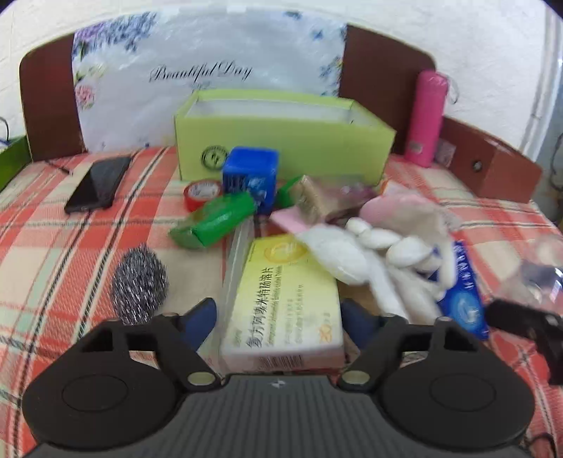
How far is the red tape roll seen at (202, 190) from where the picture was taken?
27.9 cm.
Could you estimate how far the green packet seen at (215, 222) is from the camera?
22.5 cm.
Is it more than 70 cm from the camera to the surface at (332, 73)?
No.
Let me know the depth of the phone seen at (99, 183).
29.6 cm.
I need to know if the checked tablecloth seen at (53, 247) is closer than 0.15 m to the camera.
No.
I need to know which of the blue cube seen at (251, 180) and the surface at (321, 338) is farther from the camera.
The blue cube seen at (251, 180).
